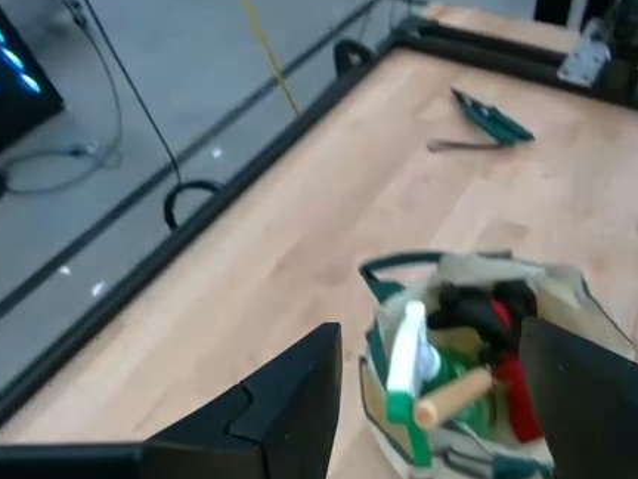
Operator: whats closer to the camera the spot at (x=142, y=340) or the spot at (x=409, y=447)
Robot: It looks like the spot at (x=409, y=447) is nearer.
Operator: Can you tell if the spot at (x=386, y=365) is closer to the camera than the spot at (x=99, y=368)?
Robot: Yes
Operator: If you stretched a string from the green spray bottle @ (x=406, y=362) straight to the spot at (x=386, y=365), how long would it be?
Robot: About 4.4 cm, straight-line.
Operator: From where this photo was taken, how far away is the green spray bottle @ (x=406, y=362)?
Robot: Maybe 28.2 cm.
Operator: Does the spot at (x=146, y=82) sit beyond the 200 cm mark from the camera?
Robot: Yes
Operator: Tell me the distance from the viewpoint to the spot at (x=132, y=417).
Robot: It's 48.1 cm away.
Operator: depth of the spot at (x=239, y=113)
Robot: Depth: 235.3 cm.
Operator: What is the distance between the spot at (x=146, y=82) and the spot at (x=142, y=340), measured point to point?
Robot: Somewhere around 241.8 cm.
